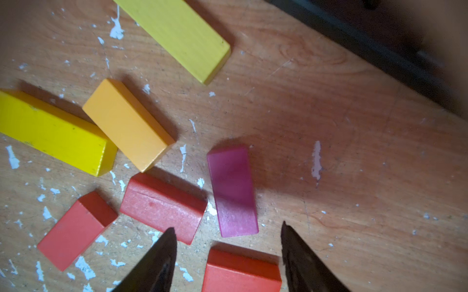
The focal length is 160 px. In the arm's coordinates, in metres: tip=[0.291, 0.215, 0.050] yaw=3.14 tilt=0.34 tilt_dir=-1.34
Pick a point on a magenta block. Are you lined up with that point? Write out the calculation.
Magenta block: at (231, 189)
Spot straight below the gripper: (233, 213)
Offset right in the image ≈ -0.001 m
Offset up in the image ≈ 0.017 m
Image right, in the arm's axes = (cos(yaw), sin(yaw)) = (cos(3.14), sin(3.14)) = (-1.000, 0.002)
Image up, in the arm's axes = (-sin(yaw), cos(yaw)) = (-0.002, -1.000)
Move = offset right · image right + offset up · image up = -0.001 · (-1.000, 0.002) + 0.017 · (-0.002, -1.000) = (0.001, -0.017) m
New position = tip + move = (0.291, 0.215) + (0.001, -0.017) = (0.292, 0.198) m
Length of the move = √(0.001² + (-0.017)²) = 0.017 m
Lined up (within 0.02 m)? 0.017 < 0.02, so yes
